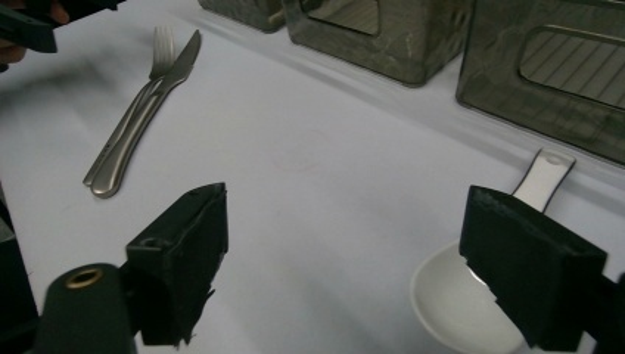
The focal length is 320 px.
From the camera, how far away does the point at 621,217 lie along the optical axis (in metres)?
0.15

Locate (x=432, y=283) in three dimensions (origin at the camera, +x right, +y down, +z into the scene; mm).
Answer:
(54, 48, 144)

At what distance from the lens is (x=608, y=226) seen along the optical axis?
0.15 m

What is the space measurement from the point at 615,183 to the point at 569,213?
0.03 meters

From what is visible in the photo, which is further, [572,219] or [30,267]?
[30,267]

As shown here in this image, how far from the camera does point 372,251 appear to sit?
0.525ft

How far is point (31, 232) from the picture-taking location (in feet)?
0.69

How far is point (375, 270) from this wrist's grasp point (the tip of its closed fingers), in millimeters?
60

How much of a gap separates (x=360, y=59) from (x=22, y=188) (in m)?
0.28

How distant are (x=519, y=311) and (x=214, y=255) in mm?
75

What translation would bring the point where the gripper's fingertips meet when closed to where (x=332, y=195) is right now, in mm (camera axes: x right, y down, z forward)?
(3, 4, 74)

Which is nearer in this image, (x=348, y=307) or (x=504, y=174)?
(x=348, y=307)

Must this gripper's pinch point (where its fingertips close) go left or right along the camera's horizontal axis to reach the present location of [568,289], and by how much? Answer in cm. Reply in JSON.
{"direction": "right", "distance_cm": 4.0}

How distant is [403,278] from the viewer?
149mm

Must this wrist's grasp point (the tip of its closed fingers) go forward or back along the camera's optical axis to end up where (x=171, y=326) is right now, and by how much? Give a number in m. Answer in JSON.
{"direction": "back", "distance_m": 0.047}

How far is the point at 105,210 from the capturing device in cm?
21.1

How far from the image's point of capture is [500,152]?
18.5 centimetres

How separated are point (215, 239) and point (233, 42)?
0.30m

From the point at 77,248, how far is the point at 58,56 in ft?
1.07

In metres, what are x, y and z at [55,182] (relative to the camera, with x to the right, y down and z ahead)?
(-0.193, 0.004, 0.239)

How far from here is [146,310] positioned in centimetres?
6.5

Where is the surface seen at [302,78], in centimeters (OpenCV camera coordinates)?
(-0.8, -8.2, 26.9)

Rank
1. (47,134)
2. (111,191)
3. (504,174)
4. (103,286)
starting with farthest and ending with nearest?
(47,134) > (111,191) > (504,174) > (103,286)

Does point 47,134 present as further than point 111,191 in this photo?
Yes

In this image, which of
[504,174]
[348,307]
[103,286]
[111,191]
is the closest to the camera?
[103,286]

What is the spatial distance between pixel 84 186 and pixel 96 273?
20.7 cm

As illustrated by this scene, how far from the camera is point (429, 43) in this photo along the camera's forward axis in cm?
21.7
